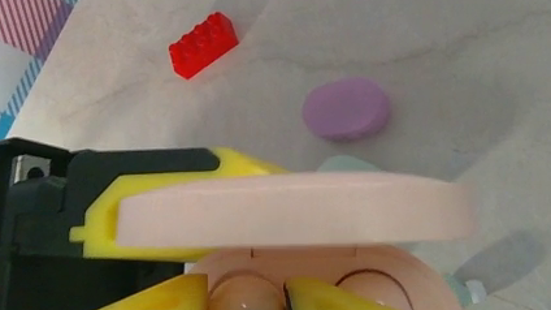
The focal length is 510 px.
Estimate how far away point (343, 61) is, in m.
0.398
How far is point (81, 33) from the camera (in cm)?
62.6
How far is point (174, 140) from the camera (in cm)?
47.4
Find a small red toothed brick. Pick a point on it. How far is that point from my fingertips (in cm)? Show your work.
Where the fingertips would meet: pixel (247, 303), depth ≈ 9.3 cm
Small red toothed brick: pixel (212, 37), depth ≈ 46.2 cm
Ahead = object depth − fingertip depth = 46.2 − 9.3 = 36.9 cm
Right of the fingertips ≈ -2.6 cm
Down from the fingertips ≈ -10.1 cm
Total distance = √(ahead² + right² + down²) = √(36.9² + (-2.6)² + (-10.1)²) = 38.3 cm
